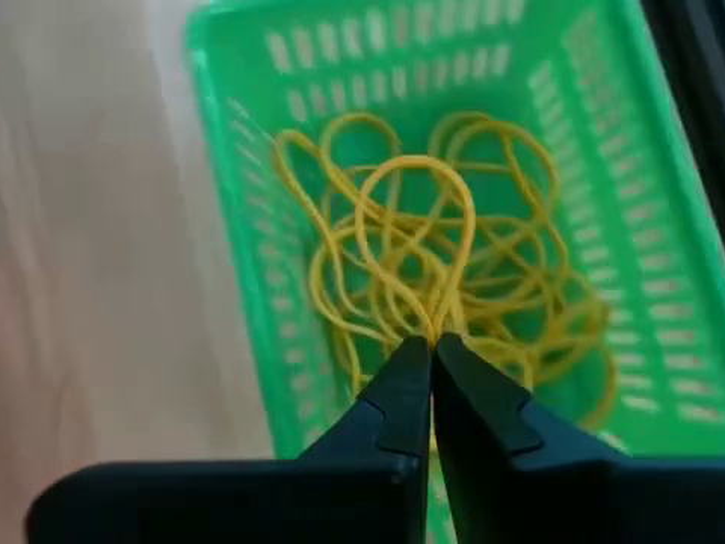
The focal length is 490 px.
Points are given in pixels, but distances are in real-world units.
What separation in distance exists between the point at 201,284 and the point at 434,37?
111 mm

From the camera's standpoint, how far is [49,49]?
0.186m

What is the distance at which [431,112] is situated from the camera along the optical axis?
173 mm

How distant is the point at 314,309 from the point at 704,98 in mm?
155

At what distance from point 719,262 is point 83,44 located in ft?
0.717

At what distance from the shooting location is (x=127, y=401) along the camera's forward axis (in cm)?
17.0

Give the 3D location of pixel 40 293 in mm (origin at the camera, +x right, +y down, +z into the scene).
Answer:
(-112, 8, 175)

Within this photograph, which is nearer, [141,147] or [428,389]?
[428,389]

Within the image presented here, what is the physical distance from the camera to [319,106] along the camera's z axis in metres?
0.163

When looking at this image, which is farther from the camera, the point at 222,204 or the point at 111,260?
the point at 111,260

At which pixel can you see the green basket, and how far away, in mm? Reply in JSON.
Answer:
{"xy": [621, 227], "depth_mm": 141}

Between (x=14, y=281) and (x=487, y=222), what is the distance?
0.541 feet

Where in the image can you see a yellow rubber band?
(416, 227)

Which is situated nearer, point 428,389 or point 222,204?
point 428,389

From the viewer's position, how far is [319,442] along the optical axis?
61mm

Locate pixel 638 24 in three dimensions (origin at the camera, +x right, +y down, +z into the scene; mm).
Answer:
(71, -63, 121)

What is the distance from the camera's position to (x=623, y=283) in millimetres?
146

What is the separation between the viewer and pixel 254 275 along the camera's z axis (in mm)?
117

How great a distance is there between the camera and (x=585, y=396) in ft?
0.523
